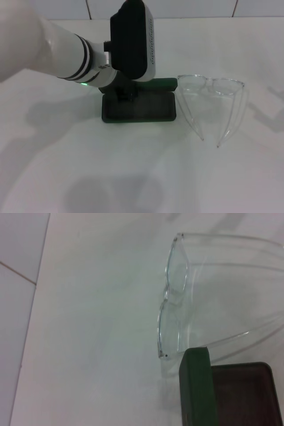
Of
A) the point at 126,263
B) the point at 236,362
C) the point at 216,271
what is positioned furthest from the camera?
the point at 126,263

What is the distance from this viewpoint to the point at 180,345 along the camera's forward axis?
30.3cm

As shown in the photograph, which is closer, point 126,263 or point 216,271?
point 216,271

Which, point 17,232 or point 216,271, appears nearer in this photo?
point 216,271

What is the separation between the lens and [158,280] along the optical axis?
1.152 feet

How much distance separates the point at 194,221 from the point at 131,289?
0.404 feet

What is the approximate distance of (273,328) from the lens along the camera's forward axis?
0.265 m

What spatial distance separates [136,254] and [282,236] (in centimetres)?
18.3

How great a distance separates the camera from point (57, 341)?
39.0 centimetres

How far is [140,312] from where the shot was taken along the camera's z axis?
34.4 cm

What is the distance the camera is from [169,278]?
345mm

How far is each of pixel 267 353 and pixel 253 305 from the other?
0.172 ft

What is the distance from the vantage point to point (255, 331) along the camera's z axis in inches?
10.70

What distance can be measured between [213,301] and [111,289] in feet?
0.479

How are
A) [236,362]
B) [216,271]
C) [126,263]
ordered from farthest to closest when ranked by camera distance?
[126,263] > [216,271] > [236,362]

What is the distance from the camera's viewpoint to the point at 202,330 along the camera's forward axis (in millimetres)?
298

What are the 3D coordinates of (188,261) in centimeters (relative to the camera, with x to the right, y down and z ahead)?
(6.2, -7.5, 34.1)

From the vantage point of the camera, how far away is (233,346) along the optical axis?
0.907 feet

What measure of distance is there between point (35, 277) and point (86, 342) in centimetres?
16.5

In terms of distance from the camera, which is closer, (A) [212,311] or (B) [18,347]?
(A) [212,311]

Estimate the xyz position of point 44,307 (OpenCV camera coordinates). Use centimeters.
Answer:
(-14.9, -2.2, 42.9)

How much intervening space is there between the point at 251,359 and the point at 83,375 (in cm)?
20.1

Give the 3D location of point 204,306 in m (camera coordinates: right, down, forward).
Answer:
(0.074, -0.016, 0.308)
